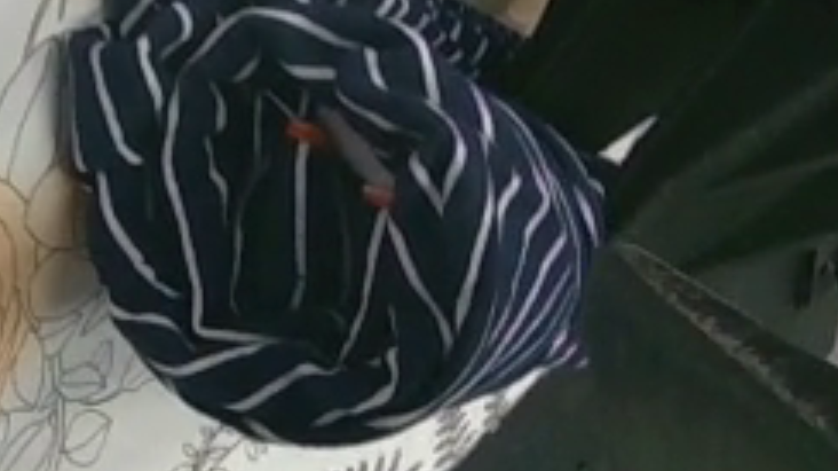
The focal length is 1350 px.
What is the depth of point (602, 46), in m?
0.212
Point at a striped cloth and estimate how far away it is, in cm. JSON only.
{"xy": [341, 242], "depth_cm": 18.0}
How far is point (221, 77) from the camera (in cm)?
17.5
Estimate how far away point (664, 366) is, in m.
0.119
